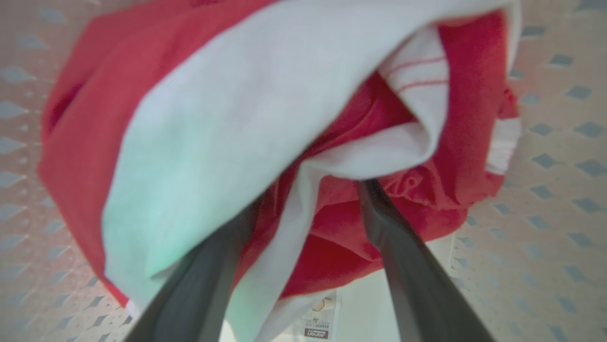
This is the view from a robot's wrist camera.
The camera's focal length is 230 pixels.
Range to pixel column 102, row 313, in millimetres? 136 mm.
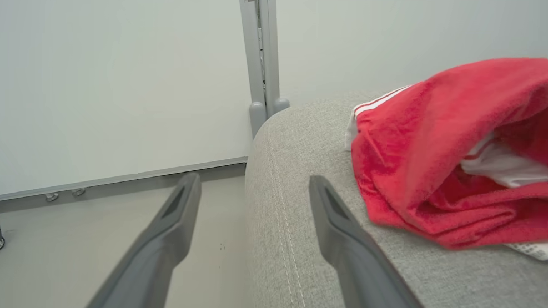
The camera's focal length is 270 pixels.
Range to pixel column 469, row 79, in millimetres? 166 mm.
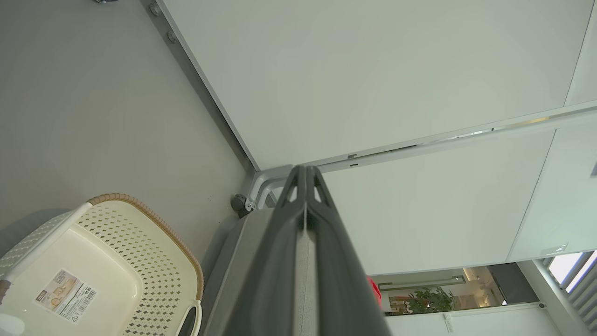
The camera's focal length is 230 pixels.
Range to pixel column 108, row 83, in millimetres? 516 mm.
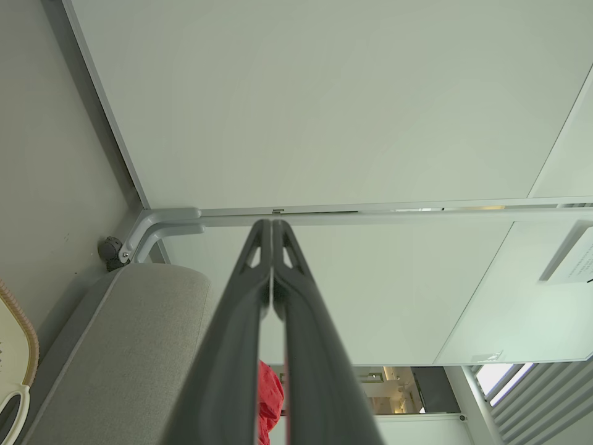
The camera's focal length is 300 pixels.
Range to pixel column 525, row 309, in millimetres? 1320 mm.
